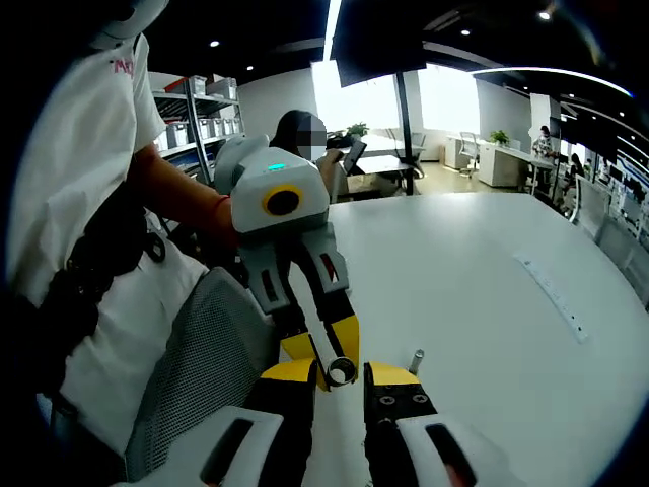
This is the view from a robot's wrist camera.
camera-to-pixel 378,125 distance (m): 3.484
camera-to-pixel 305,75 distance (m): 2.977
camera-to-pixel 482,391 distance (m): 0.208
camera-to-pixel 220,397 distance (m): 0.211
